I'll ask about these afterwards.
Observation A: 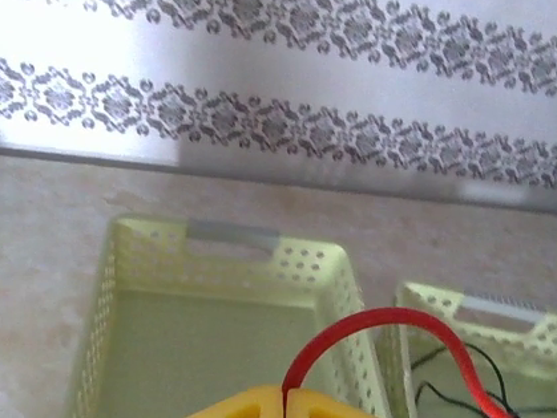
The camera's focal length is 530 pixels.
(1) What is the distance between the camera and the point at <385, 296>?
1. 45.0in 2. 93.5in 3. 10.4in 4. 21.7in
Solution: 4.
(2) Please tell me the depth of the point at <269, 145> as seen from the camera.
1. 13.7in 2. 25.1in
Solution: 2.
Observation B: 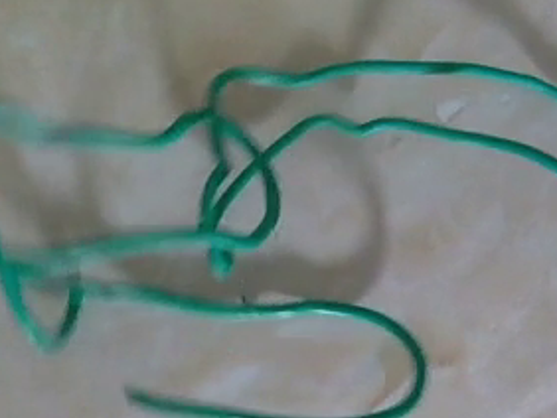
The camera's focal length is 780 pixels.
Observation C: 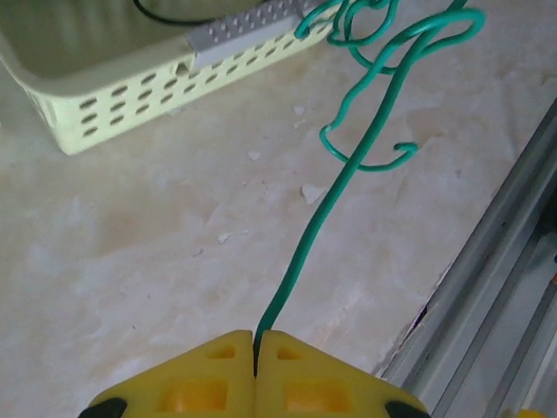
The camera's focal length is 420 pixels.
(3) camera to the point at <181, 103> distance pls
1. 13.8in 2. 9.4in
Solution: 2.
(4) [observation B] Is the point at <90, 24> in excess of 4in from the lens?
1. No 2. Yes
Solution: 2.
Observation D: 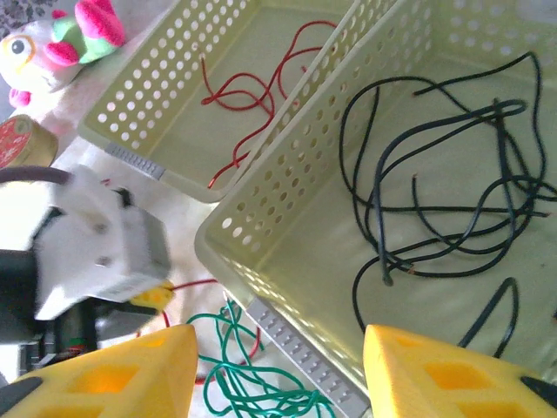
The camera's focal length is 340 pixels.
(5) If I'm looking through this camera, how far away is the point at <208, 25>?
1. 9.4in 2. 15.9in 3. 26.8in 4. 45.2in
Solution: 2.
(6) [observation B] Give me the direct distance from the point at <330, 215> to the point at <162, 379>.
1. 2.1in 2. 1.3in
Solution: 1.
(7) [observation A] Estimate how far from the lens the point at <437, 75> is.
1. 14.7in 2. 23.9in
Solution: 2.
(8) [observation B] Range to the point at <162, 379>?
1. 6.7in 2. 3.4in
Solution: 1.
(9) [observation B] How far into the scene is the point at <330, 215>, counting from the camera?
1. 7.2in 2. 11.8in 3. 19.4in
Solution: 1.
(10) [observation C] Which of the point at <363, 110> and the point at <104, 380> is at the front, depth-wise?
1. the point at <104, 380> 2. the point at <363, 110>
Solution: 1.
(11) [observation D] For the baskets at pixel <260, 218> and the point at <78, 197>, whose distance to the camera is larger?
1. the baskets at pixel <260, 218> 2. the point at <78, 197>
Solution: 1.
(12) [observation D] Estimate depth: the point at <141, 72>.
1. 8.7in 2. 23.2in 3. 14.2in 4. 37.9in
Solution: 3.
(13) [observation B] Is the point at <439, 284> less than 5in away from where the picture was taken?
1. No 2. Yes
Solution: 1.
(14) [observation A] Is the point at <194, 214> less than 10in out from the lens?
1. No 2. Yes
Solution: 1.
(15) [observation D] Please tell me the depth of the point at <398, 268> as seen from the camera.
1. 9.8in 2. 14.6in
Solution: 1.
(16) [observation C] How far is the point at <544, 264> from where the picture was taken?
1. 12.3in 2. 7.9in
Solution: 1.
